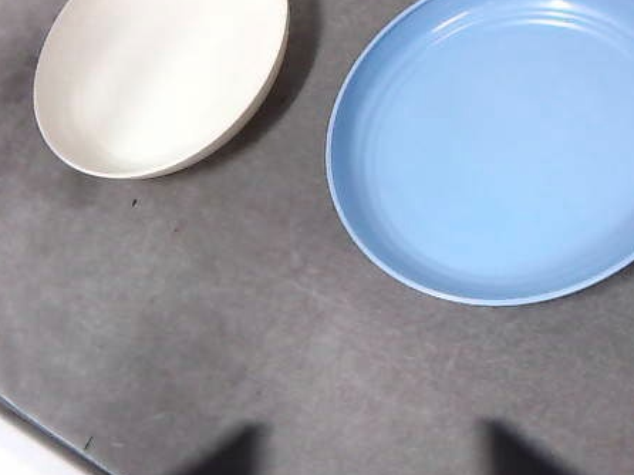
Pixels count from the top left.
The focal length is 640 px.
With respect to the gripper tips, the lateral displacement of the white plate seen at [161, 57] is one hundred fifty millimetres to the left.
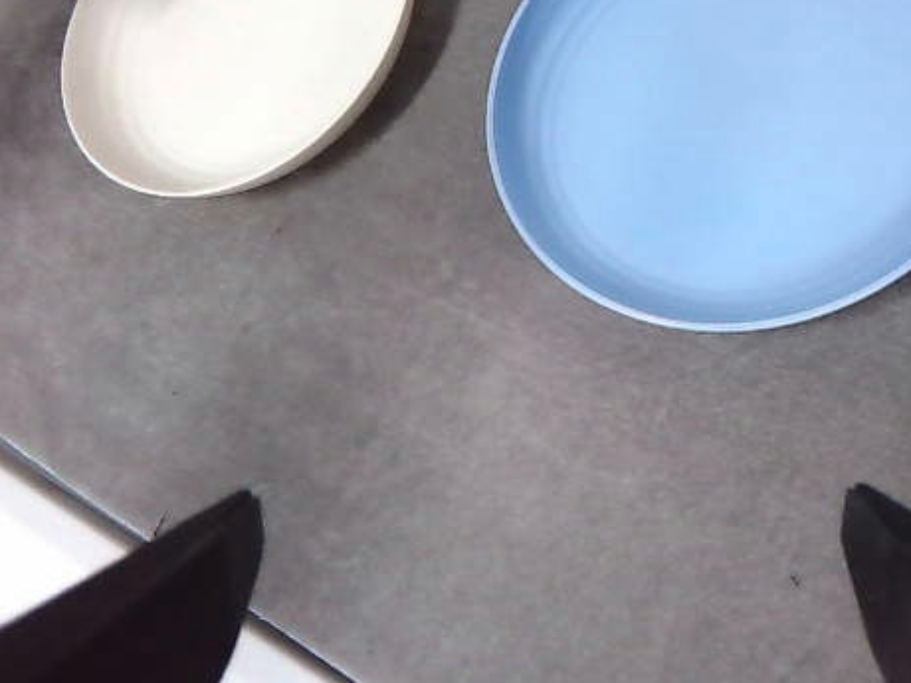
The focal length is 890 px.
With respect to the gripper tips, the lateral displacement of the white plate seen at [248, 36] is one hundred fifty-five millimetres to the left.
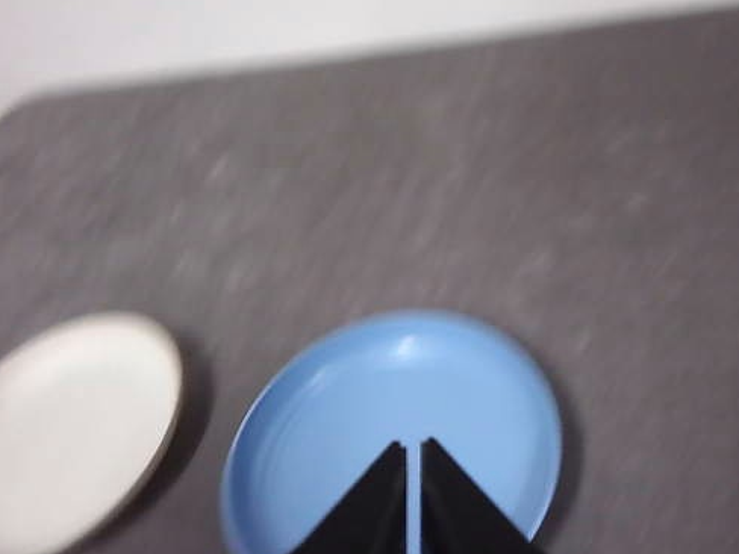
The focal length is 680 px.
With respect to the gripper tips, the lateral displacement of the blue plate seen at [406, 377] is three millimetres to the left.
